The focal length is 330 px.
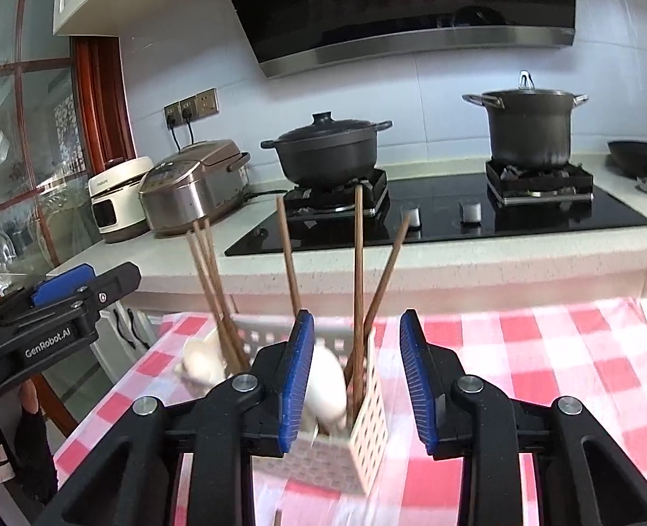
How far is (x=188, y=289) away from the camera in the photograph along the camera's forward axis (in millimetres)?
595

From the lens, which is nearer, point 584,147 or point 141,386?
point 141,386

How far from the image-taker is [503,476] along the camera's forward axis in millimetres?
47

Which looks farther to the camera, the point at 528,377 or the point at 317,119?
the point at 317,119

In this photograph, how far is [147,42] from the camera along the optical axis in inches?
39.17

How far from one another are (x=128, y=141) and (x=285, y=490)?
1.418 metres

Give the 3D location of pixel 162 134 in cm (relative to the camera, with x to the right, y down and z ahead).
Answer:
(-65.7, -49.8, 115.7)

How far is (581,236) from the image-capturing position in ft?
1.300

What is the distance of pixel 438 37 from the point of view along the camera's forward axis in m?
0.680

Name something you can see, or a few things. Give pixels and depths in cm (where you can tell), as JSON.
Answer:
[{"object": "chopsticks", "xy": [358, 261]}, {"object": "fingerless glove", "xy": [29, 428]}, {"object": "caddy", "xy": [369, 423], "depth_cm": 24.5}]

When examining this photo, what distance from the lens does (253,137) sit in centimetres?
106.1

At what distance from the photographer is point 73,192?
4.000 ft

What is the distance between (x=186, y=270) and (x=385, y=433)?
1.547ft

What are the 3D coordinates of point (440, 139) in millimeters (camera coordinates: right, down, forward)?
(342, -364, 894)

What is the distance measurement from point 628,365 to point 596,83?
894mm

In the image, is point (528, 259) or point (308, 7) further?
point (308, 7)

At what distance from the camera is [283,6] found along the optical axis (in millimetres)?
669

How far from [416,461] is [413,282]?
24.7cm
